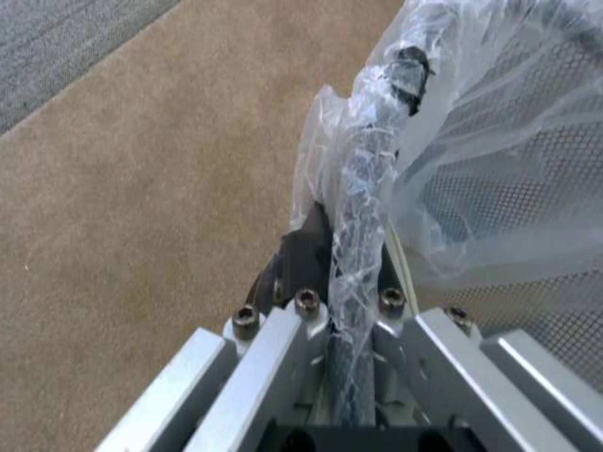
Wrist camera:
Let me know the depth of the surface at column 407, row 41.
0.11 m
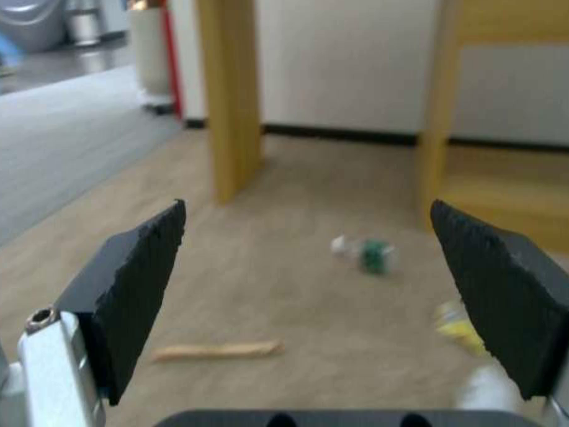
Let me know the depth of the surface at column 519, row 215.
0.75 m
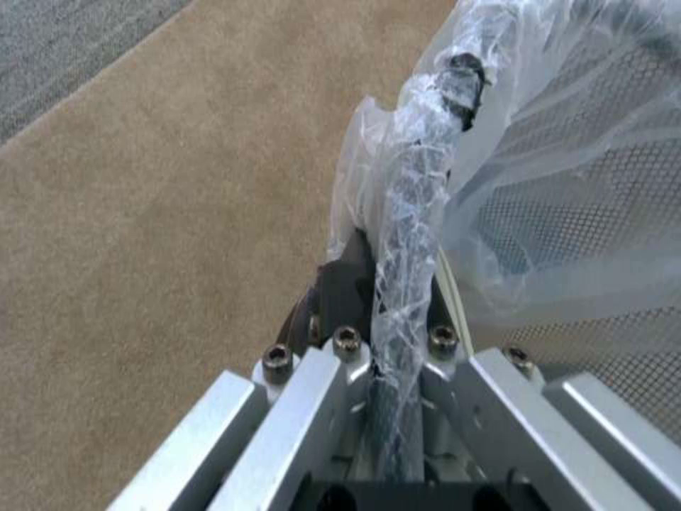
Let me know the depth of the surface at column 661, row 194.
0.17 m
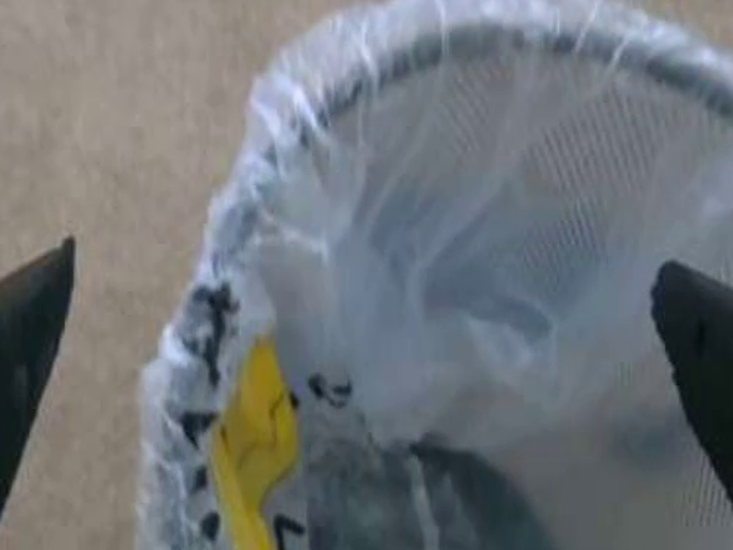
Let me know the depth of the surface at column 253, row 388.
0.22 m
